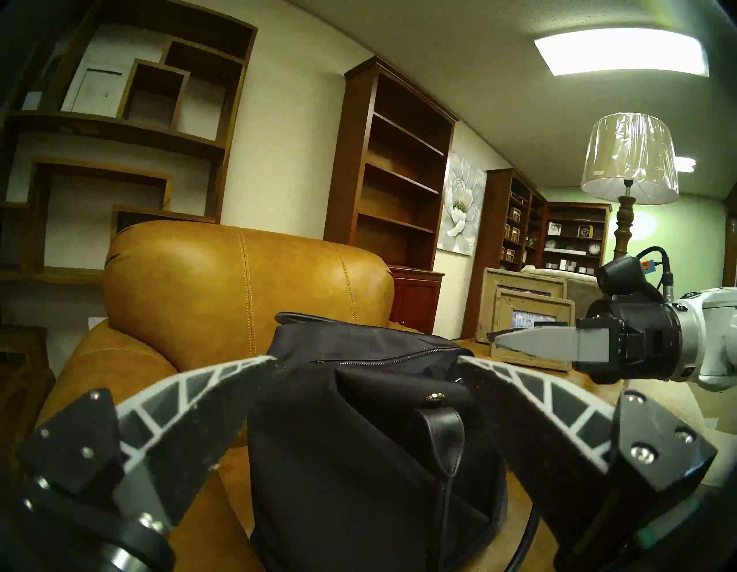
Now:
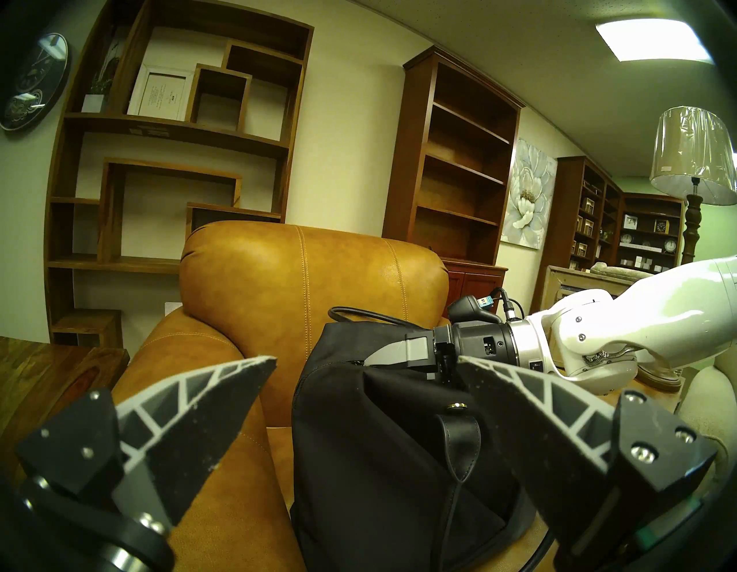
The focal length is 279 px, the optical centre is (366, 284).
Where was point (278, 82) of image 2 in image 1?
[217, 82]
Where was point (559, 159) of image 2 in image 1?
[488, 172]
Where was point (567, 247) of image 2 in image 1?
[496, 253]
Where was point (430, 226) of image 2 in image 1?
[370, 233]
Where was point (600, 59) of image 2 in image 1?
[536, 73]
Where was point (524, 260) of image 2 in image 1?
[458, 266]
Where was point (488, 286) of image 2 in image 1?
[427, 290]
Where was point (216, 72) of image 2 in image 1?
[153, 67]
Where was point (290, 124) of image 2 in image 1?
[227, 124]
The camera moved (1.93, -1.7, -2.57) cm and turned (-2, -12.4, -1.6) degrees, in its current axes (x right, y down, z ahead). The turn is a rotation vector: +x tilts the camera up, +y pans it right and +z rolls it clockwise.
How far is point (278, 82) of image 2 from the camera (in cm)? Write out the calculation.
Same point in image 1: (217, 82)
Lens distortion: too large to triangulate
Depth ≈ 145.1 cm
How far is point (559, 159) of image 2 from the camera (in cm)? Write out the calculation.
Same point in image 1: (488, 172)
Lens distortion: too large to triangulate
Depth ≈ 285.3 cm
